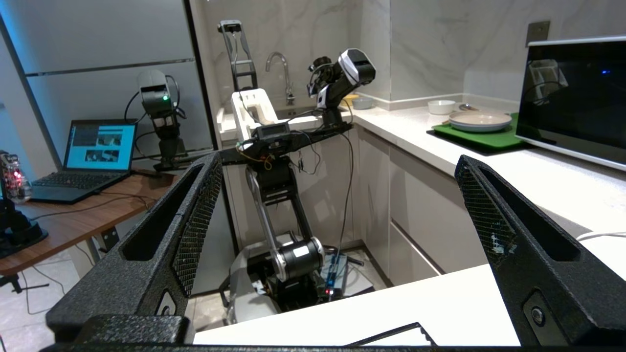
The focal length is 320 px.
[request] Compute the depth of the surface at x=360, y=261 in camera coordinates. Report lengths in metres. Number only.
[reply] 1.751
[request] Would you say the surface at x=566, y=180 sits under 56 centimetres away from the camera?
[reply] No
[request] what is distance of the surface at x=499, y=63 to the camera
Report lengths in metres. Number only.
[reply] 1.374
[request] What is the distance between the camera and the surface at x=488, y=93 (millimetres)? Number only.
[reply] 1466
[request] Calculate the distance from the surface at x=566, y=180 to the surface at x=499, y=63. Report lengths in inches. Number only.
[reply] 34.8
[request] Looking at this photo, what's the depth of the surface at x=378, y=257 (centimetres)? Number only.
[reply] 165.7
